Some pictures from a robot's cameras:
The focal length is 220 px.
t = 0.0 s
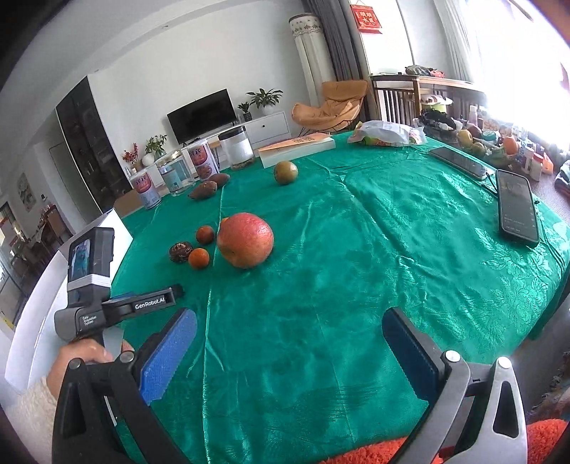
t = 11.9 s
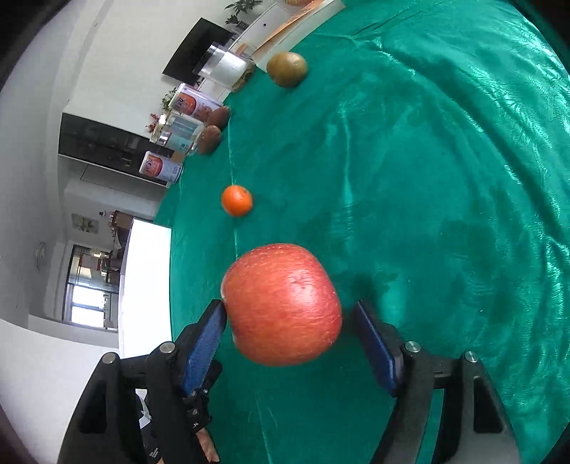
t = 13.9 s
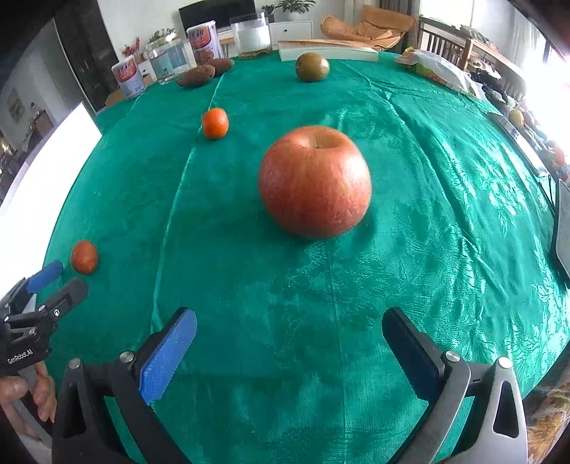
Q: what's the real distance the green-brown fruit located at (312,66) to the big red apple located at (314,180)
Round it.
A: 25 centimeters
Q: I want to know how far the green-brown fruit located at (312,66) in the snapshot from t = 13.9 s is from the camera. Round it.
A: 23 centimeters
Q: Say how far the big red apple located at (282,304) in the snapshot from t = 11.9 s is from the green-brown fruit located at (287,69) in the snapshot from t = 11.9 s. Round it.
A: 26 centimeters
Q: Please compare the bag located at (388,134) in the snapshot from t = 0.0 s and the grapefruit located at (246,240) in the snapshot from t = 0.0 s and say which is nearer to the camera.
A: the grapefruit
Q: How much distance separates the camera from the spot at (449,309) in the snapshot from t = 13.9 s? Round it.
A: 11 centimeters
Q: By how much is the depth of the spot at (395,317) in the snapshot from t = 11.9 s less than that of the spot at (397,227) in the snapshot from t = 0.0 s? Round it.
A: 16 centimeters
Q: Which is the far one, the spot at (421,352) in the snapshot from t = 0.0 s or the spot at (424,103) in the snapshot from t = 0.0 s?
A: the spot at (424,103) in the snapshot from t = 0.0 s
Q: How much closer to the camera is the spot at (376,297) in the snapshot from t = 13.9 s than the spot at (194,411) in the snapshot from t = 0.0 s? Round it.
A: 3 centimeters
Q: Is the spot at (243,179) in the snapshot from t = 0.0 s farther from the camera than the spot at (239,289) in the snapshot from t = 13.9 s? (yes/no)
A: yes
